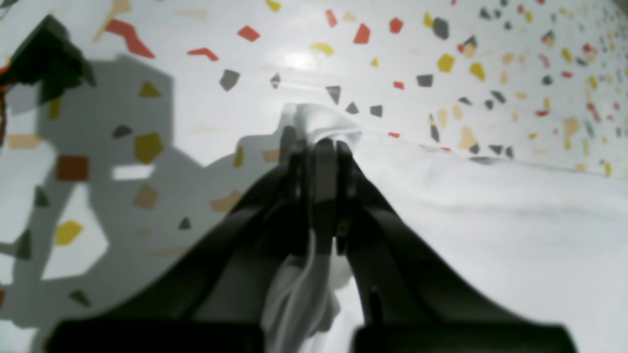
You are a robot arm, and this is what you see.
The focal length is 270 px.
pixel (129, 71) camera depth: 0.106m.
estimated depth of pixel (171, 152): 0.108m.
camera depth of pixel (474, 163): 0.155m.
nearer to lens (pixel (336, 106) / pixel (15, 264)): Pixel (15, 264).
farther object (pixel (557, 75) | pixel (47, 204)): Pixel (557, 75).
